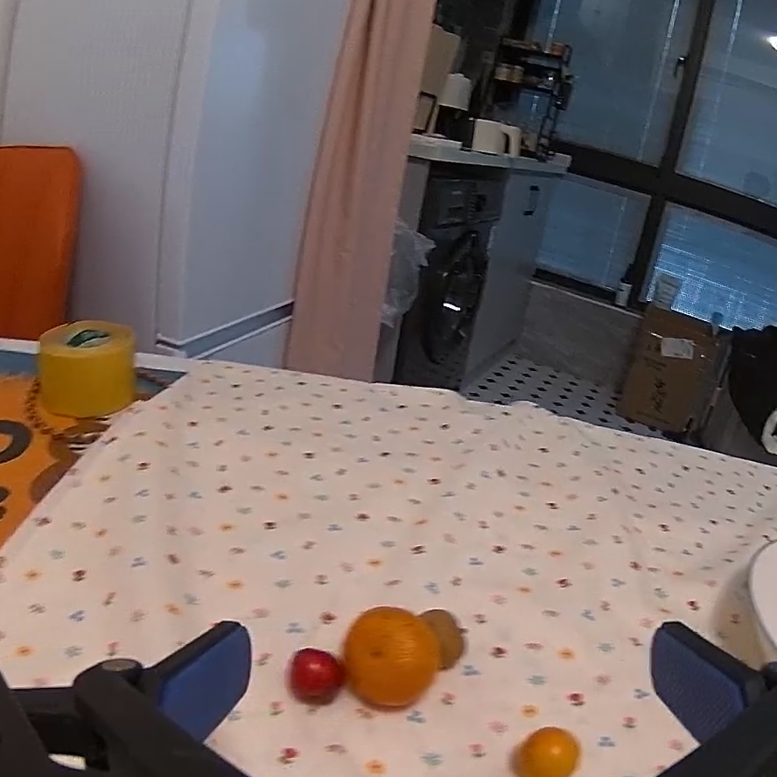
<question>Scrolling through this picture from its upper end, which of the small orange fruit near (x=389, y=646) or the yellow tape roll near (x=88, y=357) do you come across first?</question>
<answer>the yellow tape roll</answer>
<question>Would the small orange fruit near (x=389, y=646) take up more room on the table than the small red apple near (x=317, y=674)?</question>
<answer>yes</answer>
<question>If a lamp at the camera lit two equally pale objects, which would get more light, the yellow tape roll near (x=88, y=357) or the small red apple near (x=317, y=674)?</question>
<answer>the small red apple</answer>
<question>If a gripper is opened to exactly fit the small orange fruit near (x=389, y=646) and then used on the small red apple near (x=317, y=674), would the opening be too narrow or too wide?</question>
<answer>too wide</answer>
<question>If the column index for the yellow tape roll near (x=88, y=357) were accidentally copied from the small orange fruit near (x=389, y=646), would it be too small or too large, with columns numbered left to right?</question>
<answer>too large</answer>
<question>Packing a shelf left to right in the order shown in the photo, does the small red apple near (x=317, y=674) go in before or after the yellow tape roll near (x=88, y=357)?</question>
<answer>after</answer>
